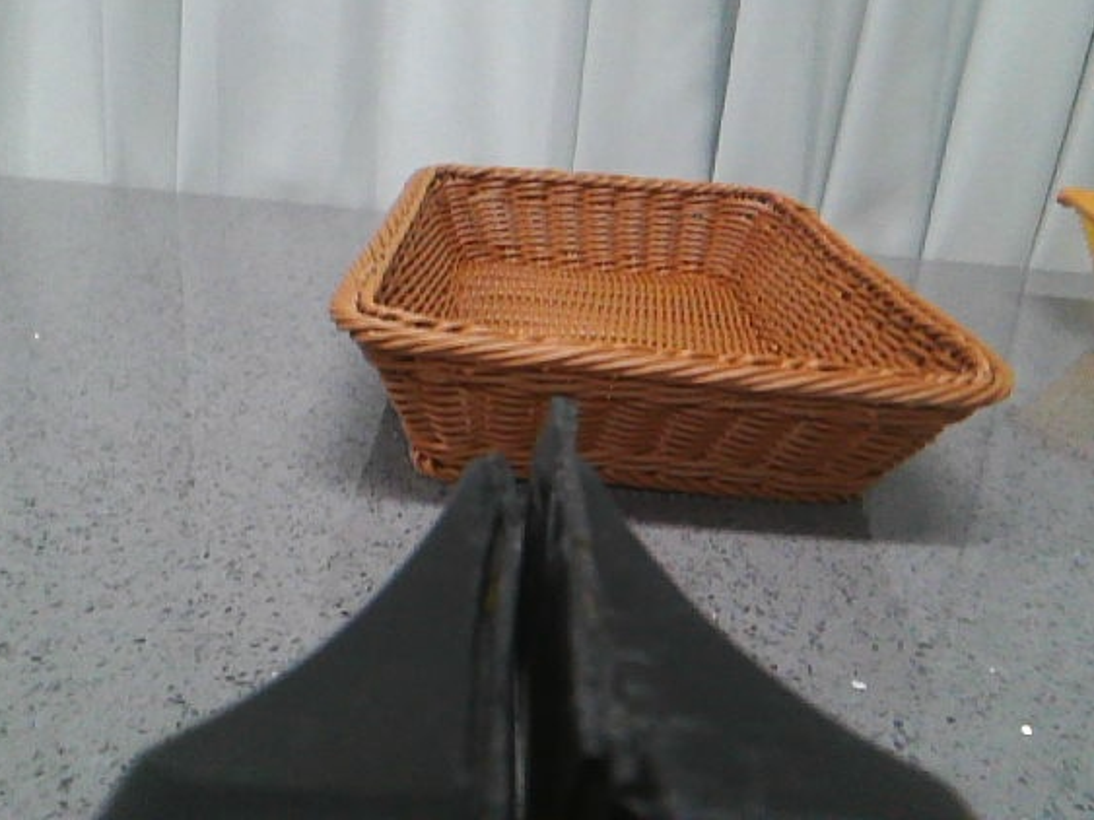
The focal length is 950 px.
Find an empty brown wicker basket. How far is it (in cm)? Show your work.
Position in the image: (663, 397)
Opposite edges: (332, 315), (997, 355)
Size in pixels = √((997 - 332)² + (355 - 315)²) = 666 px
True size ≈ 23.8 cm
Depth = focal length × true size / size in pixels = 950 × 23.8 / 666 = 33.9 cm
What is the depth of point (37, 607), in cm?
26.6
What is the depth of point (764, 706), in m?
0.064
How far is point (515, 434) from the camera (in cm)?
33.7
